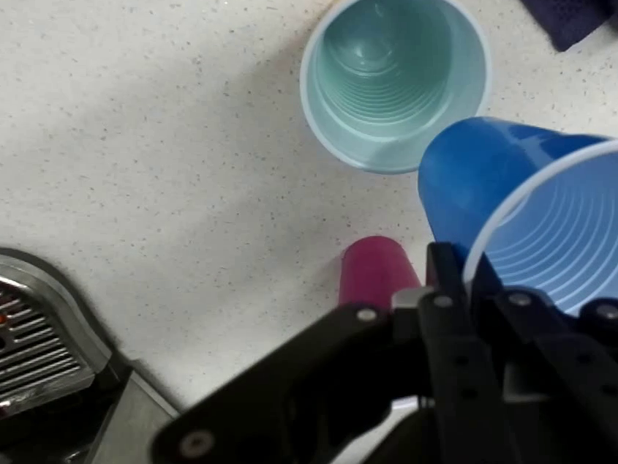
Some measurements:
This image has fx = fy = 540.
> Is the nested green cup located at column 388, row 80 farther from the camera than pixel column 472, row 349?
Yes
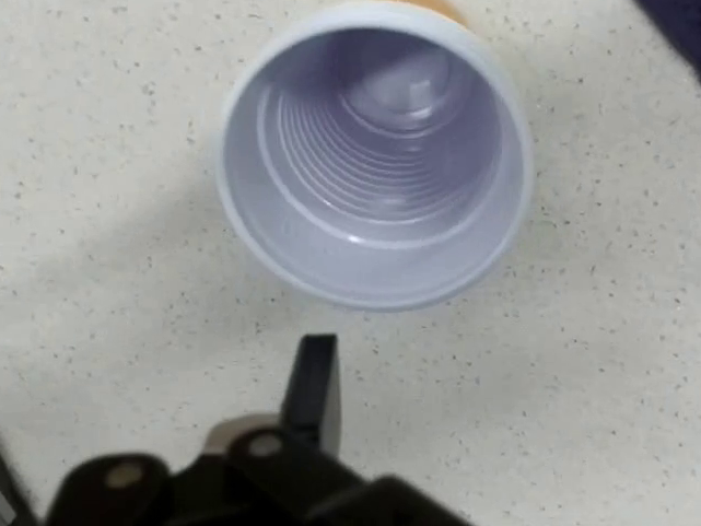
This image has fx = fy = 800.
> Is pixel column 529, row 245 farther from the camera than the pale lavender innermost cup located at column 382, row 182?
Yes
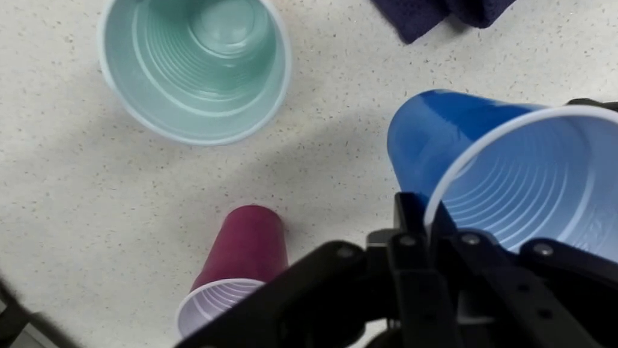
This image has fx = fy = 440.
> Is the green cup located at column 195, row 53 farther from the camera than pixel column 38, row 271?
No
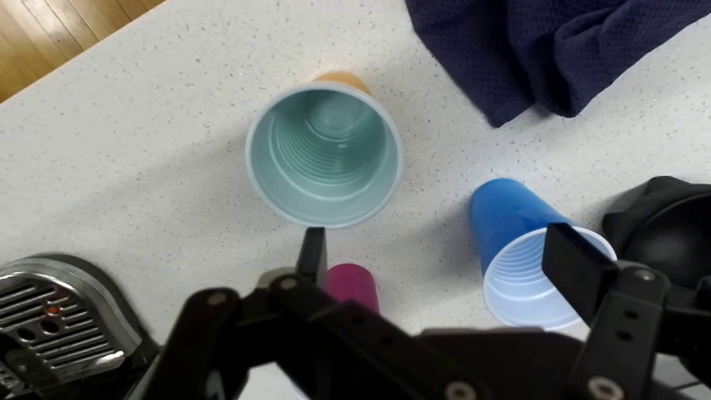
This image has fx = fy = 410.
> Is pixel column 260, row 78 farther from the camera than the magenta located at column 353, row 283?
No
